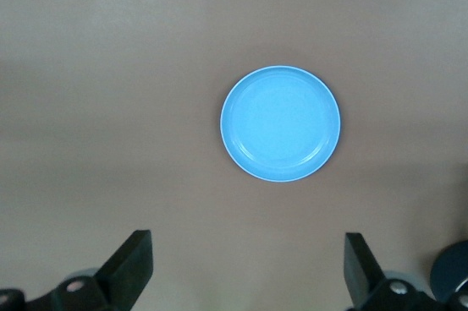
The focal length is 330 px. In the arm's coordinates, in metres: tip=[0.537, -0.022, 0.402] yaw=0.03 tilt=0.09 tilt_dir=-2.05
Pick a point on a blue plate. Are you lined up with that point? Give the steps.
Blue plate: at (281, 116)
Going straight down, the gripper lands at: (274, 111)
Gap right in the picture ≈ 0.012 m
Gap up in the picture ≈ -0.007 m
Picture right, in the arm's axes = (cos(yaw), sin(yaw)) = (cos(0.03), sin(0.03)) = (1.000, 0.030)
Picture up, in the arm's axes = (-sin(yaw), cos(yaw)) = (-0.030, 1.000)
Move = gap right * picture right + gap up * picture up = 0.012 * (1.000, 0.030) + (-0.007) * (-0.030, 1.000) = (0.012, -0.007) m
Goal = tip + move = (0.537, -0.022) + (0.012, -0.007) = (0.549, -0.029) m
Distance to move = sqrt(0.012^2 + (-0.007)^2) = 0.014 m
Lined up (within 0.02 m)? 0.014 < 0.02, so yes
